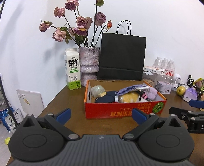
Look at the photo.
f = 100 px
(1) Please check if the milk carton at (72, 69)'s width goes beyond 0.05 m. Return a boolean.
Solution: true
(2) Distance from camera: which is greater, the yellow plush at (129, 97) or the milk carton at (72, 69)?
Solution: the milk carton
